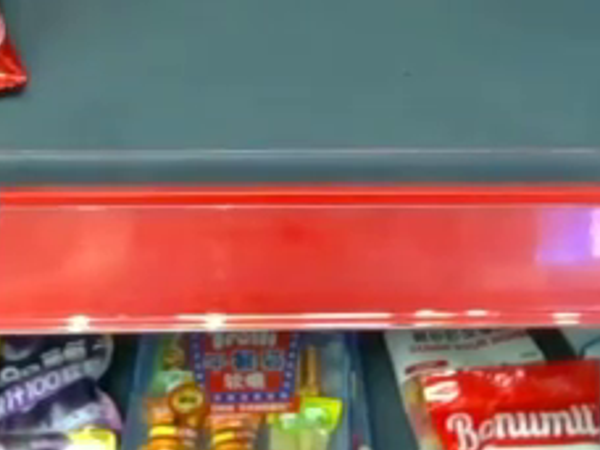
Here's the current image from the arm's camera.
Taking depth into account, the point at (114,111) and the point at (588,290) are 14.8cm apart.
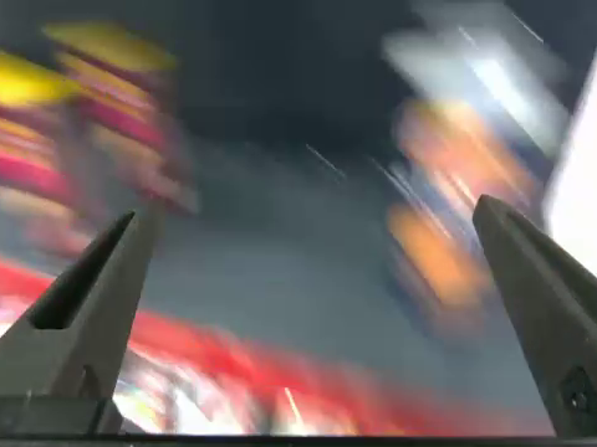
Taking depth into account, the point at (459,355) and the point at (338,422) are 10.5cm apart.
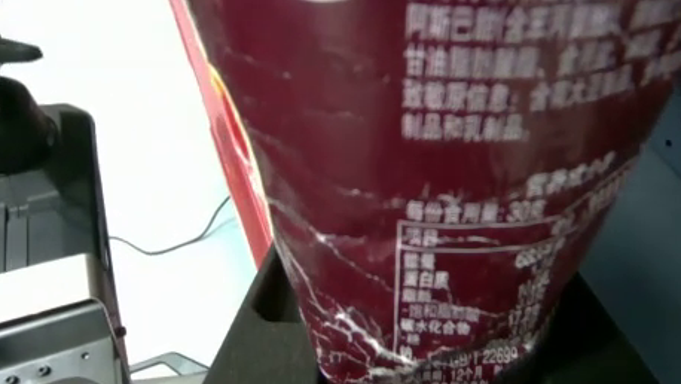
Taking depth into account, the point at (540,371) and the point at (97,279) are 47.7cm apart.
